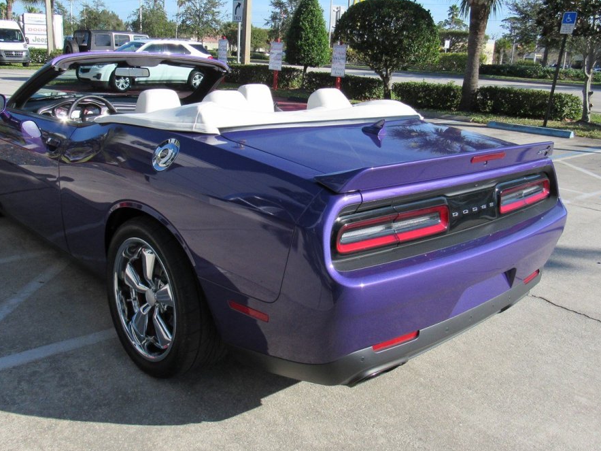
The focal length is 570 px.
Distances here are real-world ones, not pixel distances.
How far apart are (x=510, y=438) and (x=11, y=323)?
262cm

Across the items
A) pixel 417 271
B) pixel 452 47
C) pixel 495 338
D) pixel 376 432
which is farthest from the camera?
pixel 452 47

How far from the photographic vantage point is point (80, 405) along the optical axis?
2504mm

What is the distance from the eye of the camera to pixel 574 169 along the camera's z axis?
353 inches

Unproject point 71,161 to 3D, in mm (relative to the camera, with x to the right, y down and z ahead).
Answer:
(-1273, -354, 3066)

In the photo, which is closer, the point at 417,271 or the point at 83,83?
the point at 417,271

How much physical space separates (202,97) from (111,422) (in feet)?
9.41

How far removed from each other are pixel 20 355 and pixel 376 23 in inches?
566

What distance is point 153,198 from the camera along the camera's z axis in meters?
2.48

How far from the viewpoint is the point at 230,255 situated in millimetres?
2179

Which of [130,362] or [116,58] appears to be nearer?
[130,362]

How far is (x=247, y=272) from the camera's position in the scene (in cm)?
212

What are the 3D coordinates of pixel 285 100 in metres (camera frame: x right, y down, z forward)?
(-0.47, -3.85, 17.20)

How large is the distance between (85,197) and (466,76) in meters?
14.8

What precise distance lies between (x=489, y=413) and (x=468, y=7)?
1430 centimetres

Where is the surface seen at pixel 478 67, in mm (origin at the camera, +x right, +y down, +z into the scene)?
(4931, -4390, 15764)

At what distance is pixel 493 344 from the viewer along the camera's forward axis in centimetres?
331

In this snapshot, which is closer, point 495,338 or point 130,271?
point 130,271

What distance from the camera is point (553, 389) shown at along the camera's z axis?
9.56 ft

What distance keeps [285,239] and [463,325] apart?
36.9 inches

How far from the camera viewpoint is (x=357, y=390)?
2.81 metres

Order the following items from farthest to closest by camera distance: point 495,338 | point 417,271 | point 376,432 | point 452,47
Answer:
point 452,47, point 495,338, point 376,432, point 417,271

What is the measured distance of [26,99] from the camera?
3881 mm
